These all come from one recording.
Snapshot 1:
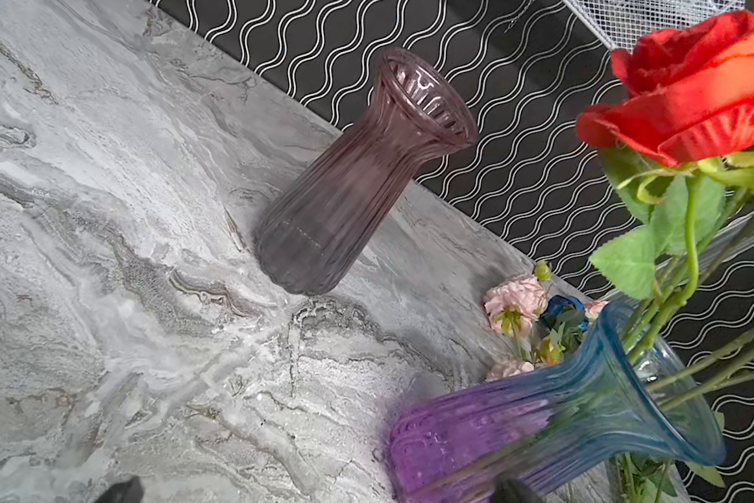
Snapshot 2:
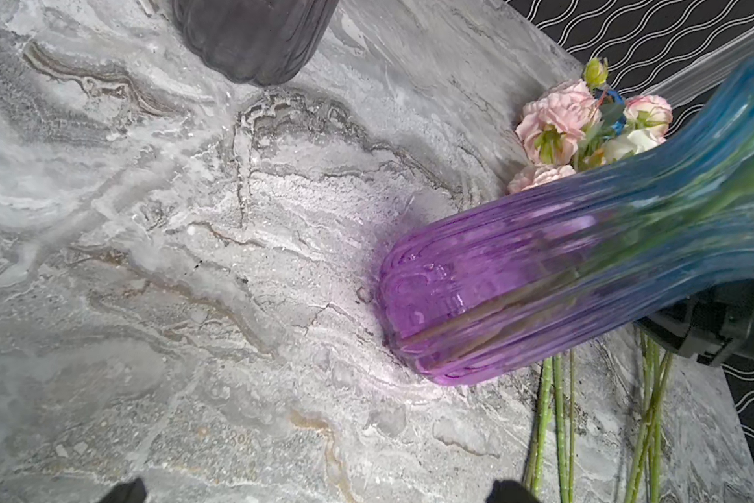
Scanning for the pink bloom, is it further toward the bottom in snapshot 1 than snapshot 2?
yes
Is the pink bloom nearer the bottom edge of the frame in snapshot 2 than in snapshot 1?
no
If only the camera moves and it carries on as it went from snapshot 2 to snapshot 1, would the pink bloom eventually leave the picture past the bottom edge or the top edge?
the bottom edge
